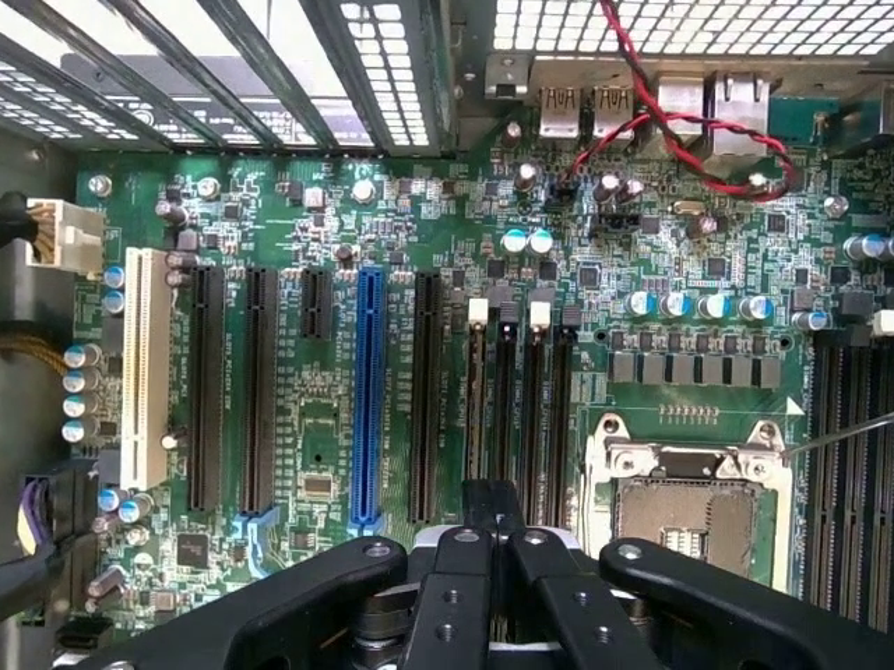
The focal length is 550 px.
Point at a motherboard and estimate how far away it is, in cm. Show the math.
Pixel: (337, 338)
Opposite edges: (72, 390), (812, 345)
Apparent span = sqrt((812 - 72)**2 + (390 - 345)**2) = 741 px
Real span ~ 27.1 cm
Depth = focal length * real span / apparent span = 550 * 27.1 / 741 = 20.1 cm
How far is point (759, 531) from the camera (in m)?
0.200
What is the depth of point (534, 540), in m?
0.114
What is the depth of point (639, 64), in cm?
16.4
